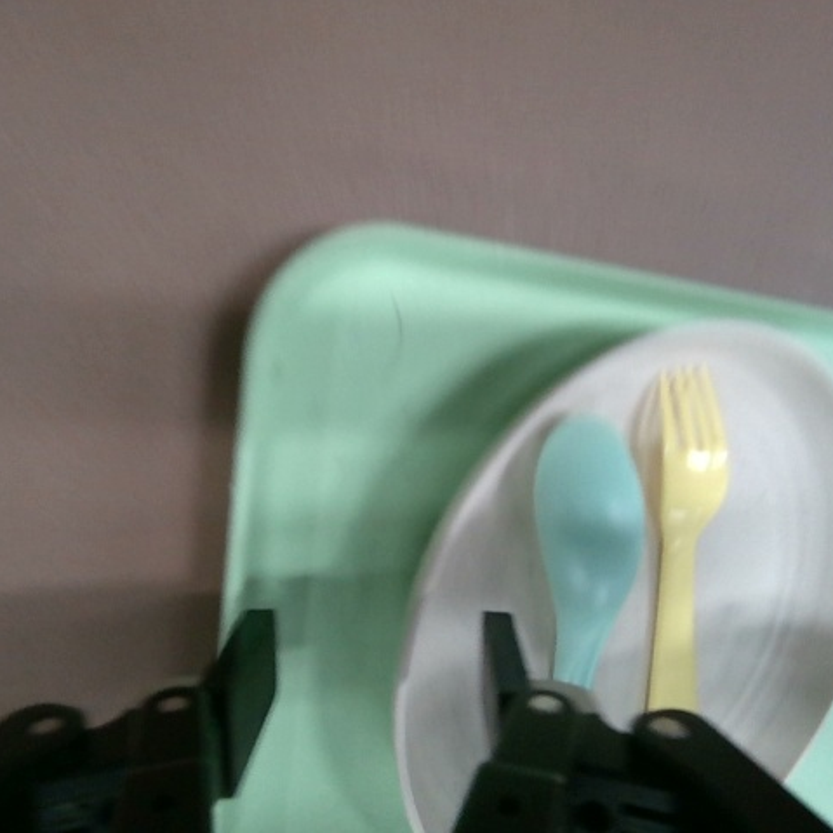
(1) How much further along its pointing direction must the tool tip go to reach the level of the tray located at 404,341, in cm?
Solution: About 0.6 centimetres along the axis.
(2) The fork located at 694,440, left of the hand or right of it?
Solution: Right.
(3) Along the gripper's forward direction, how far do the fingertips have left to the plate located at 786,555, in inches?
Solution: 2.7 inches.
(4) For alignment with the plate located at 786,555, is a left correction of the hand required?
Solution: No
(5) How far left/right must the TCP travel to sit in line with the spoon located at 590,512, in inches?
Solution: Roughly 2.1 inches to the right.
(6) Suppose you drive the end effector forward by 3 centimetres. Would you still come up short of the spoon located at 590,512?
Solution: No
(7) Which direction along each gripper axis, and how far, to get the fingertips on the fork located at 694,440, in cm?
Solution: It's 9.0 centimetres to the right, 5.4 centimetres up and 3.5 centimetres forward in the gripper's frame.
